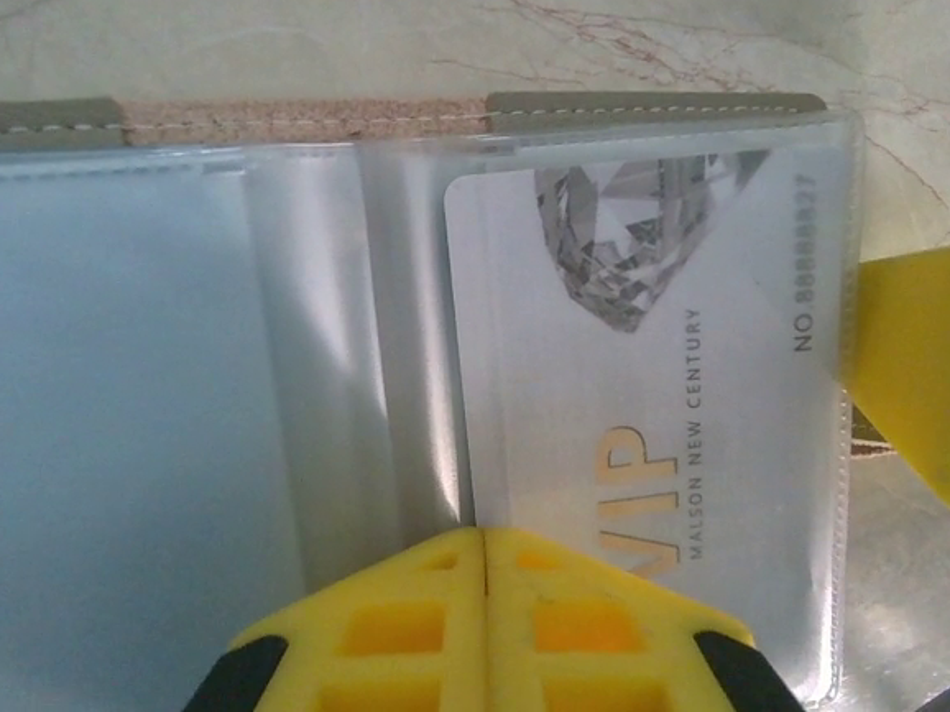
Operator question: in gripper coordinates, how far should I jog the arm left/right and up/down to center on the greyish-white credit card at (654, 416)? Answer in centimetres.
right by 2.4 centimetres, up by 2.0 centimetres

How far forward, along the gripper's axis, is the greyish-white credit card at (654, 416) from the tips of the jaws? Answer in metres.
0.007 metres

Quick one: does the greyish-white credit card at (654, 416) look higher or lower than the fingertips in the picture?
higher

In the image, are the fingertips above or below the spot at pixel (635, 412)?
below

